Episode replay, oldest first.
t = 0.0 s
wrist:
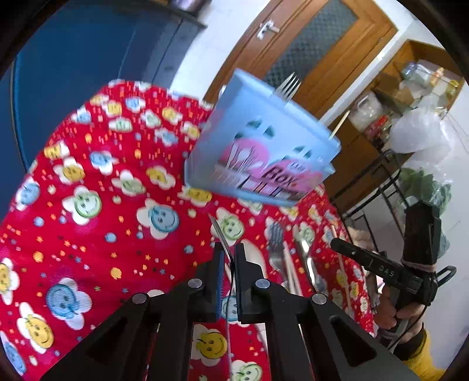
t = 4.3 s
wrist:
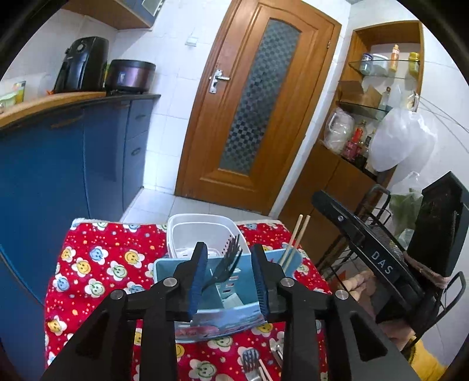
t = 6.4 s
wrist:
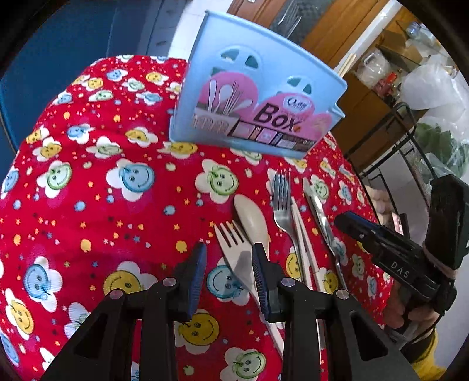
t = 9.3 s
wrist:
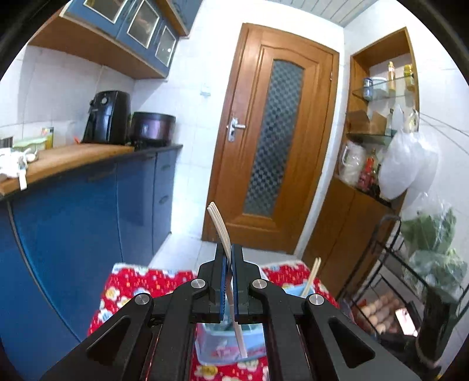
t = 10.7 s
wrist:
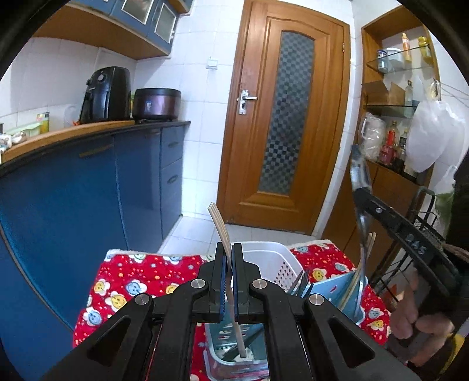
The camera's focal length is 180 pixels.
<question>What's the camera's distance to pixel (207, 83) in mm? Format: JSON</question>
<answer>{"estimate_mm": 1068}</answer>
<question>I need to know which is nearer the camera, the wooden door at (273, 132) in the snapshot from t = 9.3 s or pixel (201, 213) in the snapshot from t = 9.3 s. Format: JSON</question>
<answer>{"estimate": "wooden door at (273, 132) in the snapshot from t = 9.3 s"}</answer>
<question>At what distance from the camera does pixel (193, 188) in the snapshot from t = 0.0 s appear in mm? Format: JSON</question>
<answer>{"estimate_mm": 217}</answer>
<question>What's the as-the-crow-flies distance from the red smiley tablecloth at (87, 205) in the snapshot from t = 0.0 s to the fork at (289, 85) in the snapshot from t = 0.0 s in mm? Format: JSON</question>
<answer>{"estimate_mm": 253}</answer>
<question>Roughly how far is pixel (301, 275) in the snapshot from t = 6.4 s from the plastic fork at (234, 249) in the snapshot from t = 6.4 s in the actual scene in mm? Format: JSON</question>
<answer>{"estimate_mm": 76}</answer>
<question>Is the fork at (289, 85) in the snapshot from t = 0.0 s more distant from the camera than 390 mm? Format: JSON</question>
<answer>{"estimate": false}</answer>
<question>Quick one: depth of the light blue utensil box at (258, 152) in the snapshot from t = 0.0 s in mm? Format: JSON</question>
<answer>{"estimate_mm": 180}</answer>
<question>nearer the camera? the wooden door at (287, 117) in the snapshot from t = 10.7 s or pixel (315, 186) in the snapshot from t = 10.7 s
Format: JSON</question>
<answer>{"estimate": "wooden door at (287, 117) in the snapshot from t = 10.7 s"}</answer>
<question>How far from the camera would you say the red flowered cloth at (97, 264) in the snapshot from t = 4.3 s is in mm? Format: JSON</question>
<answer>{"estimate_mm": 249}</answer>
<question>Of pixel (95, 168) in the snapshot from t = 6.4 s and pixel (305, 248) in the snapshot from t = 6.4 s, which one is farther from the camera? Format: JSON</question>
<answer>{"estimate": "pixel (305, 248) in the snapshot from t = 6.4 s"}</answer>
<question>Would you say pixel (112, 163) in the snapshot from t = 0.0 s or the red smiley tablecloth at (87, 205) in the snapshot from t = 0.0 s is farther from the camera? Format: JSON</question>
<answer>{"estimate": "pixel (112, 163) in the snapshot from t = 0.0 s"}</answer>
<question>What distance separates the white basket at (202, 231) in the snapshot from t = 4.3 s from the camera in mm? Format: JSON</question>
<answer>{"estimate_mm": 352}</answer>
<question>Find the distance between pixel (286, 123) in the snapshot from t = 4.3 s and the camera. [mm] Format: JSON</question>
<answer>{"estimate_mm": 1230}</answer>
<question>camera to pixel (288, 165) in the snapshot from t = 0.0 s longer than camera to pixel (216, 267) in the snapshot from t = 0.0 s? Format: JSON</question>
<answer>{"estimate": true}</answer>
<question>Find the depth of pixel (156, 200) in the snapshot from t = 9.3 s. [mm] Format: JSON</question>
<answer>{"estimate_mm": 1102}</answer>
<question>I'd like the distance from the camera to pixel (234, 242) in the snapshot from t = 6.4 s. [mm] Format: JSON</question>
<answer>{"estimate_mm": 139}</answer>
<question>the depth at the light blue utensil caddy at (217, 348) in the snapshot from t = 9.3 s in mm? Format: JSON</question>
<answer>{"estimate_mm": 189}</answer>
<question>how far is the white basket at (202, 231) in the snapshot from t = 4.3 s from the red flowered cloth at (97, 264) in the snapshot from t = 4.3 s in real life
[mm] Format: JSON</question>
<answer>{"estimate_mm": 221}</answer>
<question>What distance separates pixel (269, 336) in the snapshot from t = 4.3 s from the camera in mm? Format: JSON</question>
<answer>{"estimate_mm": 230}</answer>
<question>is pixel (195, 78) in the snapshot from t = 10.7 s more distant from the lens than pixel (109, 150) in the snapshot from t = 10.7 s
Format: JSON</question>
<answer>{"estimate": true}</answer>
